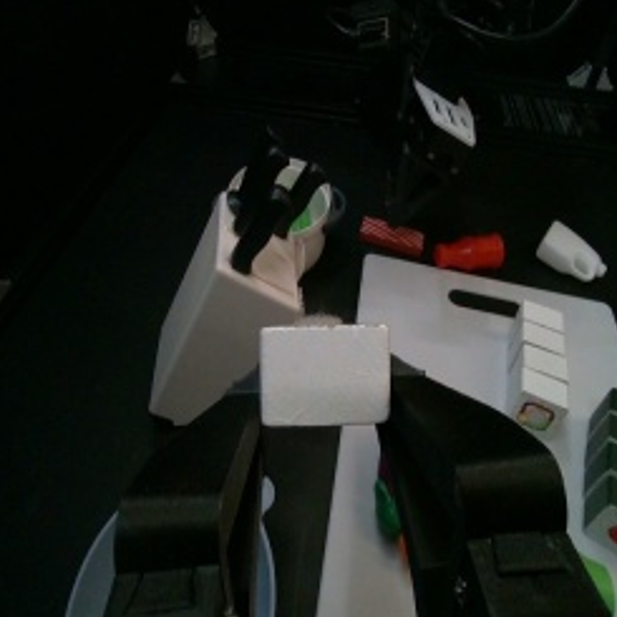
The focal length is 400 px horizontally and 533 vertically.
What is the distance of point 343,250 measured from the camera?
0.496 metres

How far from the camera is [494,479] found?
0.072m

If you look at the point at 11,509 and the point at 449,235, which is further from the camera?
the point at 449,235

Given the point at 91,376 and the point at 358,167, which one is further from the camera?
the point at 358,167

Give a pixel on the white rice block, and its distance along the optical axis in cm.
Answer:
(323, 379), 10.4 cm

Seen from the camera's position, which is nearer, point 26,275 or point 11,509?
point 11,509

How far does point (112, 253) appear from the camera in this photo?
19.46 inches

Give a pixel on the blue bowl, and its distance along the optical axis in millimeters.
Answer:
[94, 570], 232 millimeters

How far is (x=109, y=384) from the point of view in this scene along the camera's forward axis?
396 millimetres

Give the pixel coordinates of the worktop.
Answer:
[89,288]

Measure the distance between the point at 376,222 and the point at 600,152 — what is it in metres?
0.411

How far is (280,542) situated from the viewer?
0.314m

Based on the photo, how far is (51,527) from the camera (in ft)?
1.059

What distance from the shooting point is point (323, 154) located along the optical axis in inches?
24.02

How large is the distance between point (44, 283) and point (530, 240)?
606mm

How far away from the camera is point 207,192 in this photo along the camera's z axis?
0.560m

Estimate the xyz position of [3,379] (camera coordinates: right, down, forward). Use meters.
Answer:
(-0.308, 0.054, 0.397)

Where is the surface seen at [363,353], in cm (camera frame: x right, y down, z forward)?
(1.5, 0.9, 10.5)

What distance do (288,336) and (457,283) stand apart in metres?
0.409

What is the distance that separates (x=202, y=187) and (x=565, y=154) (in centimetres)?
56.5
